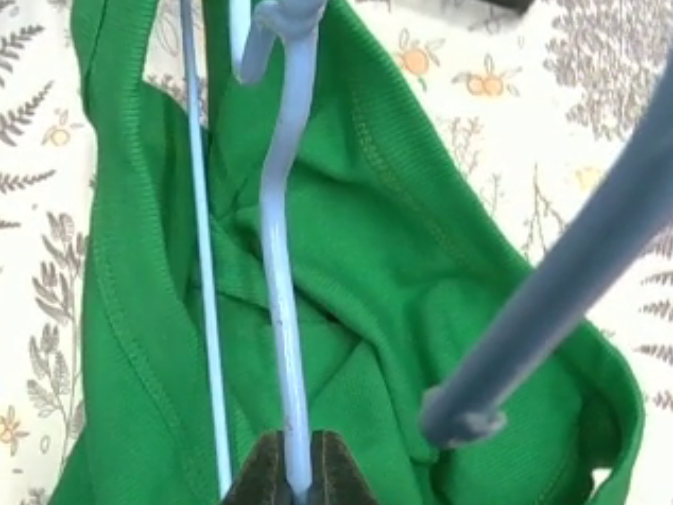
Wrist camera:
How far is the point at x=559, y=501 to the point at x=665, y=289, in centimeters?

12.8 centimeters.

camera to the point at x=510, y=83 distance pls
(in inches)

15.4 inches.

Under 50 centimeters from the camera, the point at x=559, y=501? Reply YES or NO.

YES.

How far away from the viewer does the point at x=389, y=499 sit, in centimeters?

25.9 centimeters.

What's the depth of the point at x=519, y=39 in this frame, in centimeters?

40.0 centimeters.

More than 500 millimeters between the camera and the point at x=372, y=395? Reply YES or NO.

NO.

